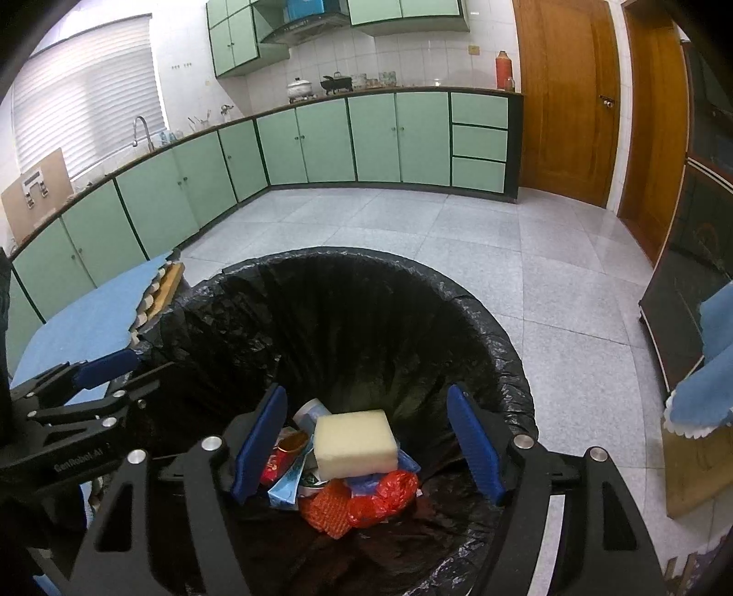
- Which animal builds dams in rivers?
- beaver
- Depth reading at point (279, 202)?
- 207.9 cm, roughly.
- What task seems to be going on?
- putting things in the trash
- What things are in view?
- lined bin, trash, gripper, green cabinets, stove hood, faucet, wooden doors, window blind
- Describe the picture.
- A black gripper with blue fingertips is over a black-lined bin holding a pale yellow block and colorful trash, in a kitchen with green cabinets.
